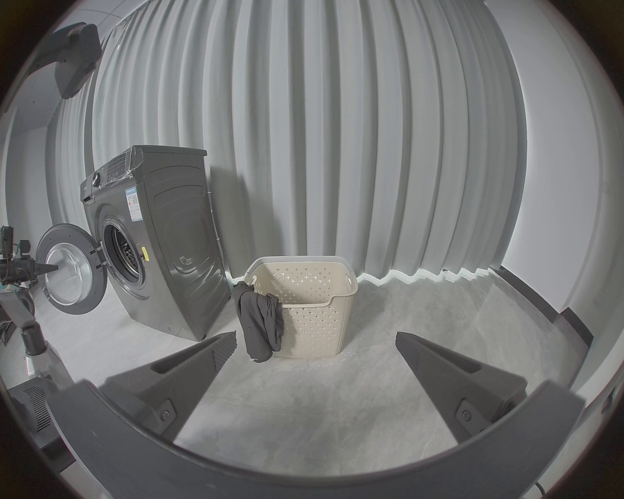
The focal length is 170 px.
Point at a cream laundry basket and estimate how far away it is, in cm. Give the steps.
Position in the image: (315, 290)
Edge pixels: (300, 256), (300, 357)
Span in the image = 357 - 256 = 101 px
True span: about 41.5 cm
Distance from the camera = focal length * true span / span in the image = 170 * 41.5 / 101 = 69.9 cm
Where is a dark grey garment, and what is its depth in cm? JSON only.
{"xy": [258, 312], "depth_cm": 46.6}
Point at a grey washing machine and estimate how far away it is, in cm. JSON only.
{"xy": [167, 281], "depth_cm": 49.5}
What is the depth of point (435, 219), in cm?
95.6
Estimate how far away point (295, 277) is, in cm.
73.4
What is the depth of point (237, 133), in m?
0.78
